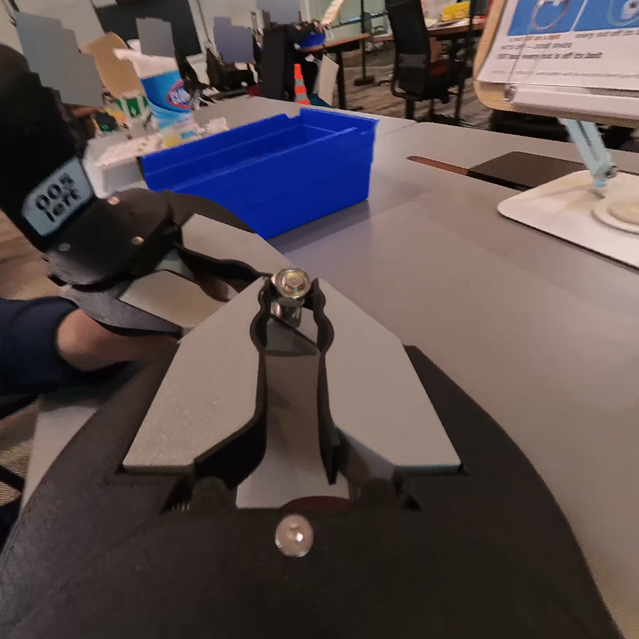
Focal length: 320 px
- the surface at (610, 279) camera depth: 29.9 cm
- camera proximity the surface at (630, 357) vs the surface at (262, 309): The surface at (262, 309)
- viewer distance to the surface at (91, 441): 6.4 cm
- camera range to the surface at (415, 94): 252.8 cm
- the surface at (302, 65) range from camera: 379.9 cm
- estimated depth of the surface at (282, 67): 188.7 cm
